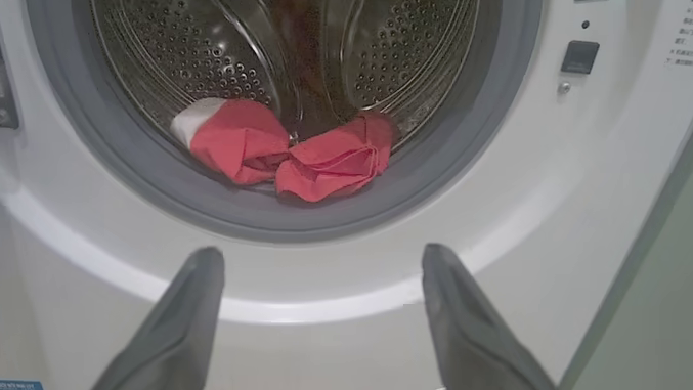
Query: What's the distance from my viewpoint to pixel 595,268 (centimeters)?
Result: 45.8 centimeters
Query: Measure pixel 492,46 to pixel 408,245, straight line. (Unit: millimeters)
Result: 179 millimeters
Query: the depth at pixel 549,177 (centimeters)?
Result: 42.2 centimeters
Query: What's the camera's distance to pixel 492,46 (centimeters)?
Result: 37.3 centimeters
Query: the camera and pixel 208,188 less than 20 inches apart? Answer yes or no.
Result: Yes
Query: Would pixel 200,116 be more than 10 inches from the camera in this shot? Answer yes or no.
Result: Yes
